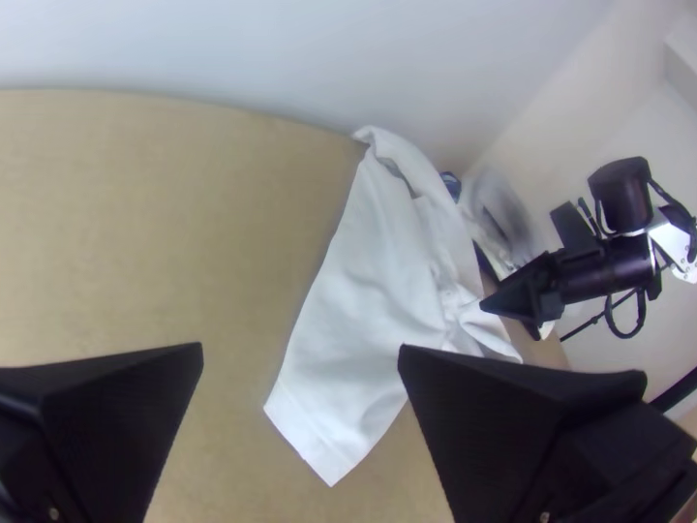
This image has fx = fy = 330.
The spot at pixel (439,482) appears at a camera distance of 265 millimeters.
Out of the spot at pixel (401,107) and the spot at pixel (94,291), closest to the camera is the spot at pixel (94,291).
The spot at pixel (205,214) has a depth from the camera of 290 millimeters.
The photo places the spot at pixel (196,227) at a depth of 275 millimeters.
